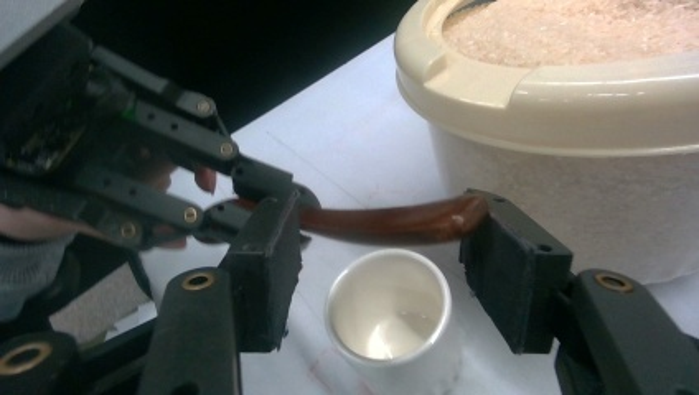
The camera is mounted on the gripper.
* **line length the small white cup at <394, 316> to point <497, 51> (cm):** 16.4
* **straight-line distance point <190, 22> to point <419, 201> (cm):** 90.8
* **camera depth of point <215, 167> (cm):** 15.9
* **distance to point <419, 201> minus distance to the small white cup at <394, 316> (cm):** 8.0
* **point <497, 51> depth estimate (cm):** 15.6
